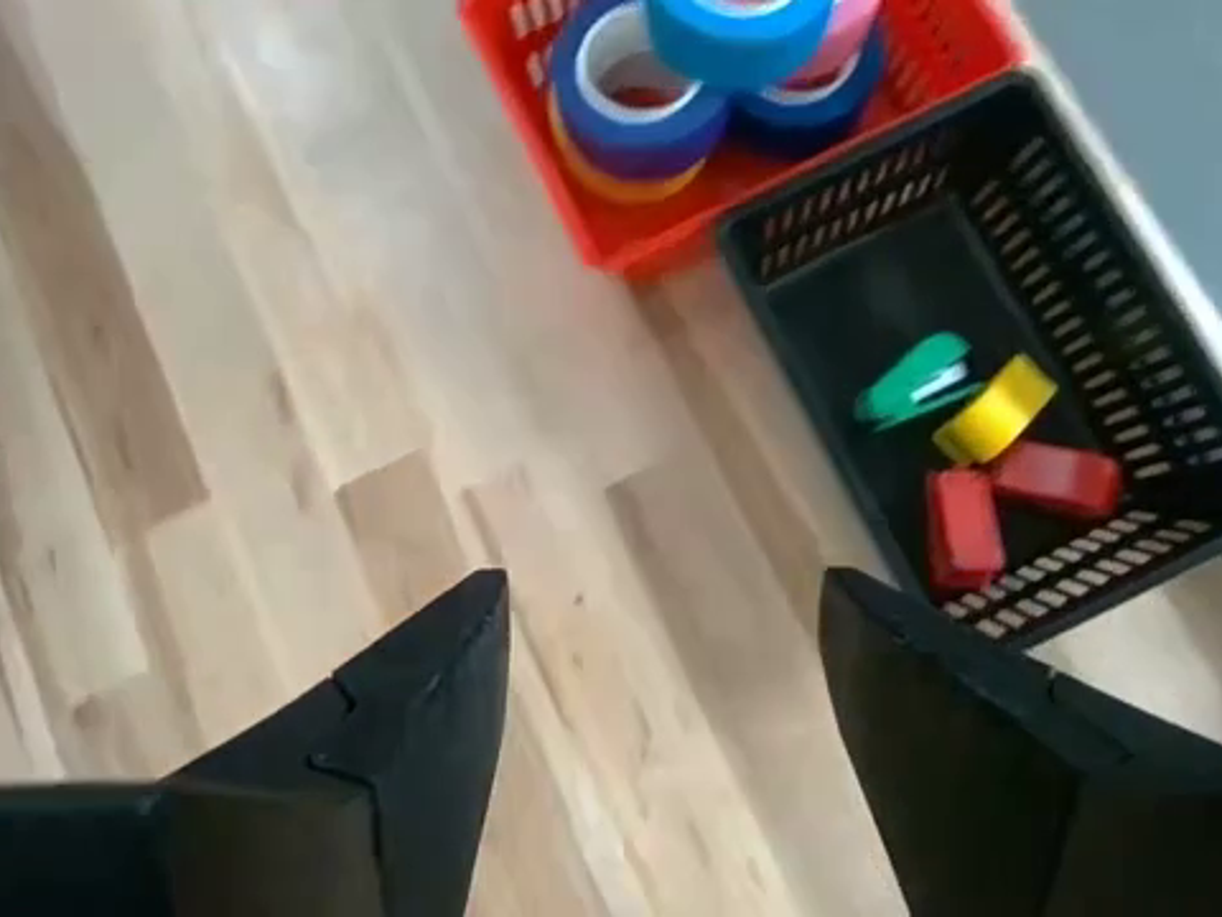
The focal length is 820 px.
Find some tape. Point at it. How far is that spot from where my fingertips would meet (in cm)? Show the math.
Where the fingertips would meet: at (678, 598), depth ≈ 10.9 cm
Tape: at (691, 64), depth ≈ 25.9 cm
Ahead = object depth - fingertip depth = 25.9 - 10.9 = 15.0 cm
Right of the fingertips ≈ 1.9 cm
Down from the fingertips ≈ -14.3 cm
Total distance = √(ahead² + right² + down²) = √(15.0² + 1.9² + (-14.3)²) = 20.8 cm
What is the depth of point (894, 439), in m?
0.29
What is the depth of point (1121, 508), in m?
0.28
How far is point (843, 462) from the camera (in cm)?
24.4
